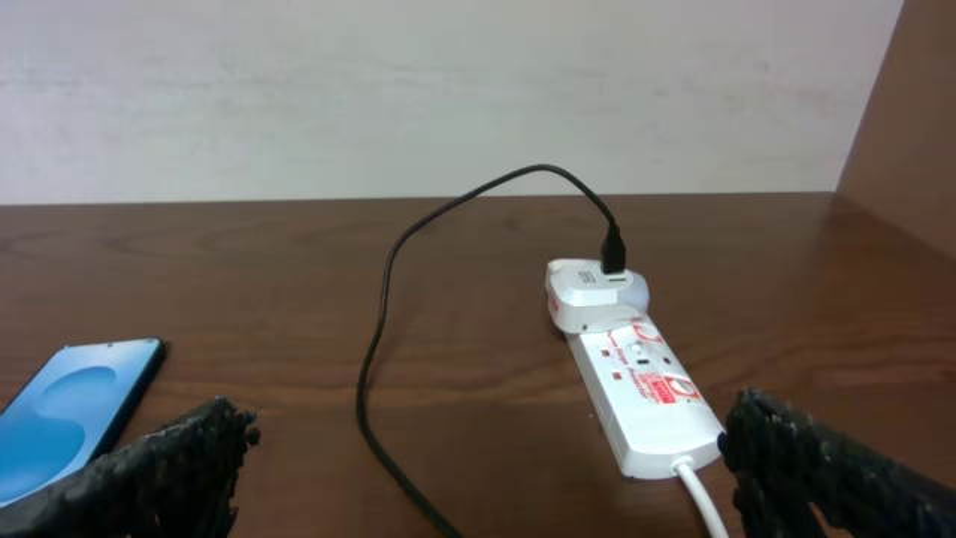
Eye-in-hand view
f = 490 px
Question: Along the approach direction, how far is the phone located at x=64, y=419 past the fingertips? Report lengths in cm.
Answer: 15.4

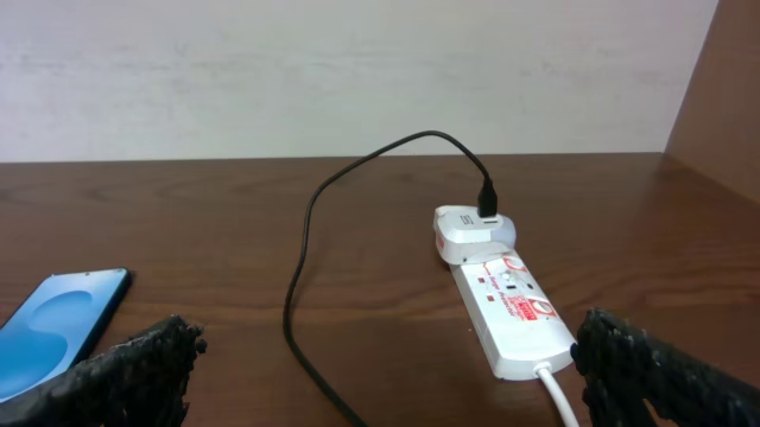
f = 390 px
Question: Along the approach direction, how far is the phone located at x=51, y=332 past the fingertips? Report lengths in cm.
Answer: 15.4

